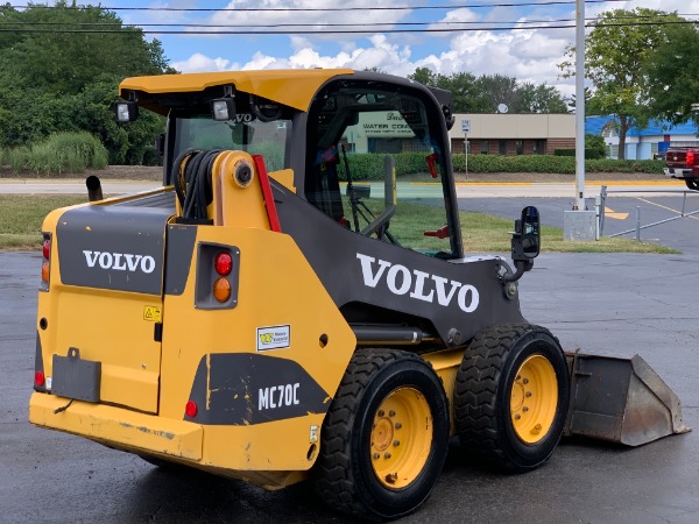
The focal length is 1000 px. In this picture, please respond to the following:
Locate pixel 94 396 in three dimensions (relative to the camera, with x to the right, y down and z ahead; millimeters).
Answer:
(-1232, 651, 4828)

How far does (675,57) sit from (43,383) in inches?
1868

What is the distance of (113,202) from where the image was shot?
17.3 ft

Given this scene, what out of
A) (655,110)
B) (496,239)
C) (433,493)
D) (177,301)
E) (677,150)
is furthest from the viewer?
(655,110)

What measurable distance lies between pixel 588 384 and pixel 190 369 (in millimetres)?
3090

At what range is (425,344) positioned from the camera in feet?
19.1

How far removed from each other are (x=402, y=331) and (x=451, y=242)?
756mm

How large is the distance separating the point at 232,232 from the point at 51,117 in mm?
39350

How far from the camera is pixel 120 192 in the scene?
30.3m

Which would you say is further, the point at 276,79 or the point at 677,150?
the point at 677,150

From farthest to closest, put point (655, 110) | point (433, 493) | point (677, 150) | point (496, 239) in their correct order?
point (655, 110), point (677, 150), point (496, 239), point (433, 493)

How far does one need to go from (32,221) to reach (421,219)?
1778cm

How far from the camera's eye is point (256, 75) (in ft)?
15.7

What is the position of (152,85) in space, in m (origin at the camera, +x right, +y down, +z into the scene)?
(-1.06, -0.94, 5.33)

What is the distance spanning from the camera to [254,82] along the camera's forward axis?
188 inches

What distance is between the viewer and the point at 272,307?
4.50 m

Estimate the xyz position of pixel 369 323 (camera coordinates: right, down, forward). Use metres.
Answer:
(0.11, 0.33, 5.38)

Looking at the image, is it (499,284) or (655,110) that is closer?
(499,284)

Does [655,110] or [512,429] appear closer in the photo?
[512,429]

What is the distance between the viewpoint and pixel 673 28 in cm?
4878

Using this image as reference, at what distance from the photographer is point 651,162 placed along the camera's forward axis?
53.8m

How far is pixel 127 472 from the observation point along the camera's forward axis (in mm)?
5992

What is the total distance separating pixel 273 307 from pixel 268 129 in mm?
1014
